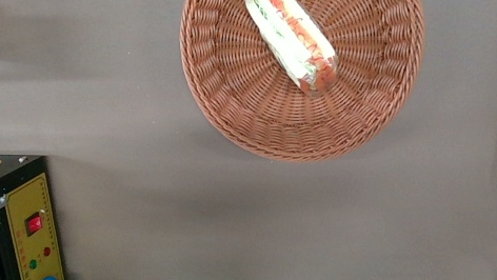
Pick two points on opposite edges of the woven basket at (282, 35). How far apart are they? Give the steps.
Actual size ≈ 29.0 cm
Endpoints: (180, 35), (422, 35)
Size in the image = 422 - 180 = 242 px
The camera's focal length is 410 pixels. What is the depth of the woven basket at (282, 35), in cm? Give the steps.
Distance from the camera = focal length · actual size / size in the image = 410 · 29.0 / 242 = 49.1 cm
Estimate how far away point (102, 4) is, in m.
0.540
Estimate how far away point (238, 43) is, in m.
0.534
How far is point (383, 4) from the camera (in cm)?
50.7
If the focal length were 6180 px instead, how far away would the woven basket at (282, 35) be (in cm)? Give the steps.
Distance from the camera = focal length · actual size / size in the image = 6180 · 29.0 / 242 = 740.6 cm
